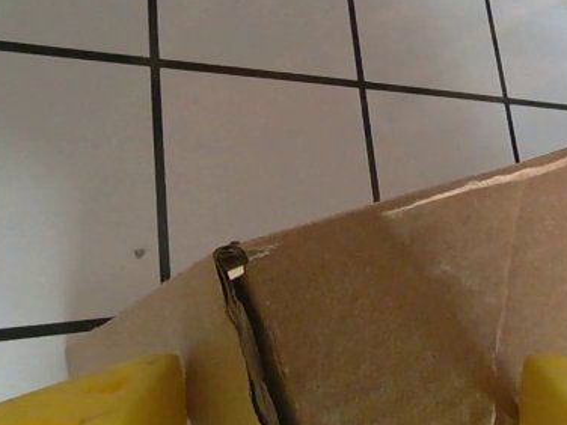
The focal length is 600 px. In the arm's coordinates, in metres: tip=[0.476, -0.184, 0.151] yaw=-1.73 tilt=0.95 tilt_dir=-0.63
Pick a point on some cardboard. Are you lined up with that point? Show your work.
Cardboard: pixel (355, 344)
Where the gripper would land if it went straight down: (350, 383)
Offset right in the picture ~ -0.007 m
Offset up in the picture ~ 0.005 m
Picture right, in the arm's axes = (cos(yaw), sin(yaw)) = (cos(-1.73), sin(-1.73)) = (-0.159, -0.987)
Picture up, in the arm's axes = (-sin(yaw), cos(yaw)) = (0.987, -0.159)
Move = offset right * picture right + offset up * picture up = -0.007 * (-0.159, -0.987) + 0.005 * (0.987, -0.159) = (0.006, 0.006) m
New position = tip + move = (0.476, -0.184) + (0.006, 0.006) = (0.482, -0.178) m
Distance to move = sqrt(0.006**2 + 0.006**2) = 0.008 m
Lined up (within 0.02 m)? 0.008 < 0.02, so yes
